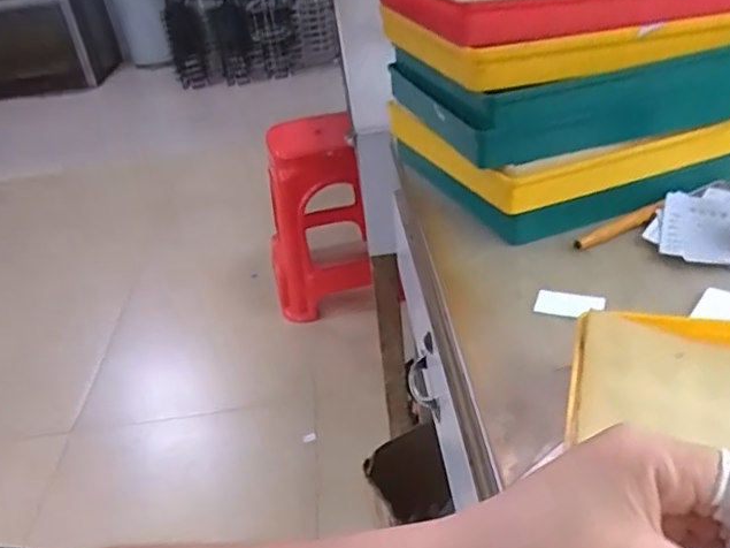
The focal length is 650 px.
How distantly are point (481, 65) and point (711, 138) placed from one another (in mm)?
242

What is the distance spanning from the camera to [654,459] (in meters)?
0.217

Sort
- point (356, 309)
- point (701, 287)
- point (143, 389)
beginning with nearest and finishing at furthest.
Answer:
point (701, 287) → point (143, 389) → point (356, 309)

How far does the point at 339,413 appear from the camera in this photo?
1642mm

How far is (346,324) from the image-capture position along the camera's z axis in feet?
5.871

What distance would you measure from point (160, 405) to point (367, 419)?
1.680 ft

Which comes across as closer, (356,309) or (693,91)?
(693,91)

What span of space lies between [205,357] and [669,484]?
61.28 inches

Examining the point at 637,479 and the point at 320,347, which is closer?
the point at 637,479

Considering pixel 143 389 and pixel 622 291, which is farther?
pixel 143 389

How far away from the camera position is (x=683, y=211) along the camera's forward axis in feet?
1.940

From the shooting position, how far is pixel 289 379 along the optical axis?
1.661 metres

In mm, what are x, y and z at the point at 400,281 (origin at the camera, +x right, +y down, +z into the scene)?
(54, 12, 998)

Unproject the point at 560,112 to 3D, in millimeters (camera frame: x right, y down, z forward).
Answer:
(166, -137, 563)

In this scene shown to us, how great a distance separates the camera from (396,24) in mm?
698

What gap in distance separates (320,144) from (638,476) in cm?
149.7

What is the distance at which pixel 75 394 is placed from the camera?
1655 millimetres

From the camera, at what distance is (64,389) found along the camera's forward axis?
1.665 m

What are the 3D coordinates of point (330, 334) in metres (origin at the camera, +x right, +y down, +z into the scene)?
(-0.094, 0.164, 1.755)

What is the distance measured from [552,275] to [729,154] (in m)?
0.252

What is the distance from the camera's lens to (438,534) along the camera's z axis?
0.238 metres

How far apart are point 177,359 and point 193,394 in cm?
11.7

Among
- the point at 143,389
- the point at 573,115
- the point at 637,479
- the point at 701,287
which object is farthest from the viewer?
the point at 143,389
